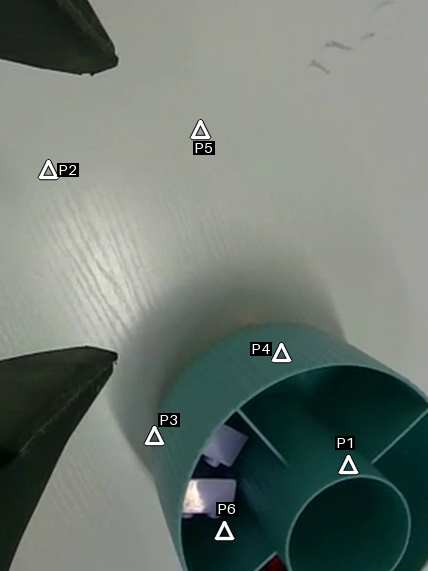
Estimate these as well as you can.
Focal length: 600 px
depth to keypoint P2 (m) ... 0.319
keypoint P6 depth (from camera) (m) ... 0.333
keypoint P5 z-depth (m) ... 0.340
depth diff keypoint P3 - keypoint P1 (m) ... 0.062
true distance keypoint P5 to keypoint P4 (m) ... 0.133
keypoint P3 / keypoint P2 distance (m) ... 0.161
